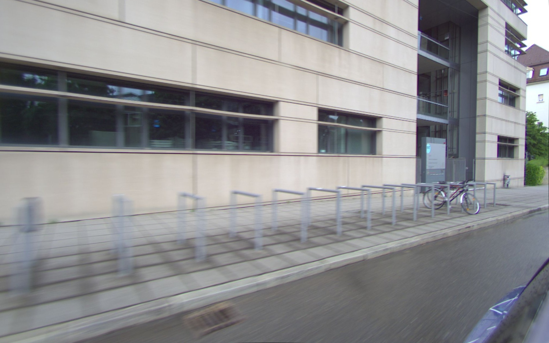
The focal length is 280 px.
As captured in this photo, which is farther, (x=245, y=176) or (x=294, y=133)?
(x=294, y=133)

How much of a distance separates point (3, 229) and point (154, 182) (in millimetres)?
2980

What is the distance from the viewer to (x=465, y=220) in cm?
756

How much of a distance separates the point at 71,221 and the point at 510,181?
28.3 meters

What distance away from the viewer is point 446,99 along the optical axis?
24376 millimetres

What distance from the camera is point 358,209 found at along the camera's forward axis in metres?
8.87

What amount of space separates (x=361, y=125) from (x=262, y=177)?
5.49m

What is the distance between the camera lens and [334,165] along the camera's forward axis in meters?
11.3

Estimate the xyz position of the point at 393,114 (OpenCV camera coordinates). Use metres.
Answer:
(5.84, -2.47, 13.55)

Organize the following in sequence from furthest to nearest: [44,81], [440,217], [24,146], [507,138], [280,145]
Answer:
[507,138] > [280,145] > [440,217] > [44,81] > [24,146]

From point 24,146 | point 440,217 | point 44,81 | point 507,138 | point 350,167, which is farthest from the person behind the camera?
point 507,138

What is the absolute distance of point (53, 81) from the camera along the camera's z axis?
21.6 feet

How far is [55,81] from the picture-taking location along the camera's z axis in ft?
21.8

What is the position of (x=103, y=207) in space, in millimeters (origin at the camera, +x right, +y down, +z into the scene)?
(-3979, 903, 6772)

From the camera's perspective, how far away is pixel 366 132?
45.5ft

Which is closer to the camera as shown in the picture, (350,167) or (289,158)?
(289,158)

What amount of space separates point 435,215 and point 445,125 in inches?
782

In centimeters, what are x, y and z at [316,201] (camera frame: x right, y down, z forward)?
(167, 118, 1052)

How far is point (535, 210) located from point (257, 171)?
33.7 ft

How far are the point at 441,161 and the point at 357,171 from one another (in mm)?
8369

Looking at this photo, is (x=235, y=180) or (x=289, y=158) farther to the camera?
(x=289, y=158)

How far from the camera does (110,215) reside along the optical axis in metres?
6.85

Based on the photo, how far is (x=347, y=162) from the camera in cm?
1174
